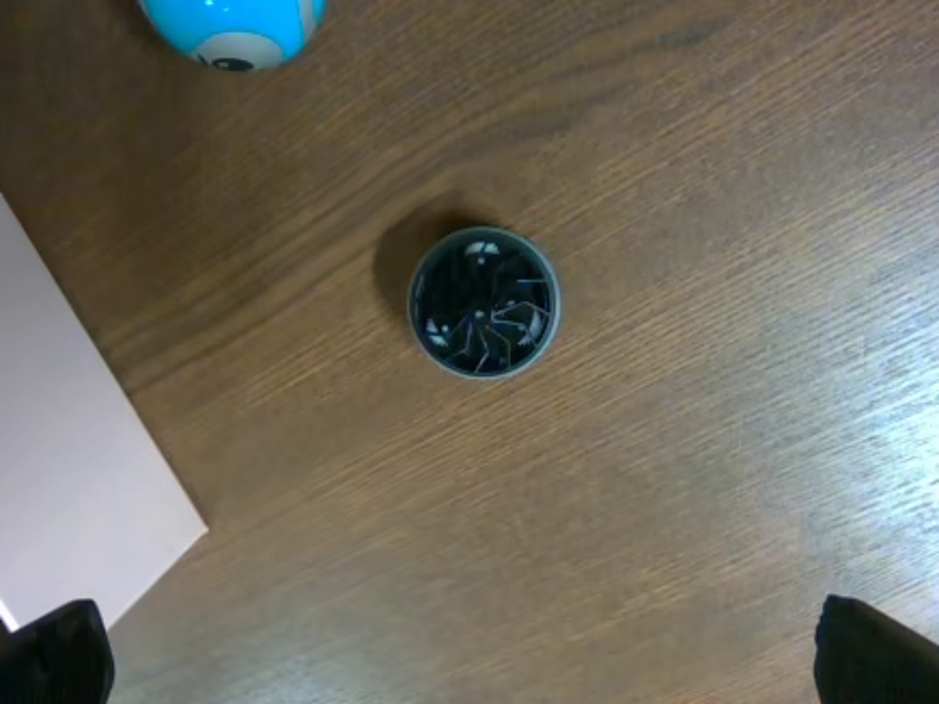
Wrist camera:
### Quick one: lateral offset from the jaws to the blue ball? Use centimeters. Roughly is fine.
6 cm to the left

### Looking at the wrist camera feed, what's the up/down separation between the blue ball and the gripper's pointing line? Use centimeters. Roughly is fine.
8 cm up

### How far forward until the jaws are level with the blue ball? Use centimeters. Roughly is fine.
approx. 16 cm

